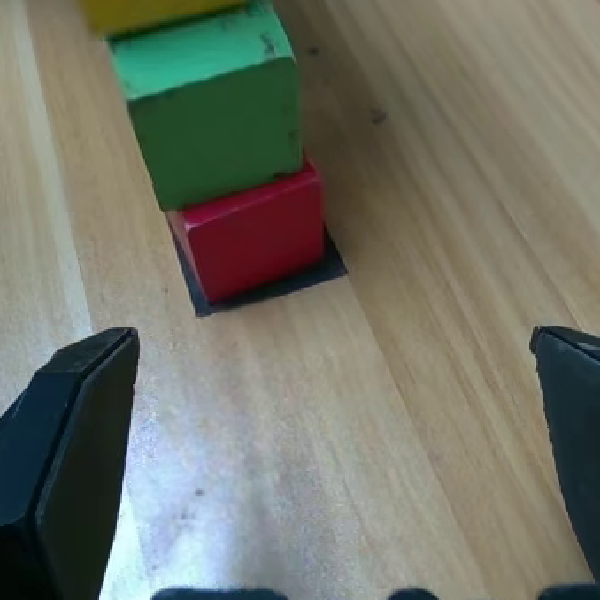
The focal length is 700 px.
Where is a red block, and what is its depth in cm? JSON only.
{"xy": [253, 238], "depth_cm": 19.4}
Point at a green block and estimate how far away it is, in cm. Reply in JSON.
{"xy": [211, 108], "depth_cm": 15.9}
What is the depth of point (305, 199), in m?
0.190
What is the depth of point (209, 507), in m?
0.183
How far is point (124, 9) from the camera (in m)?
0.153
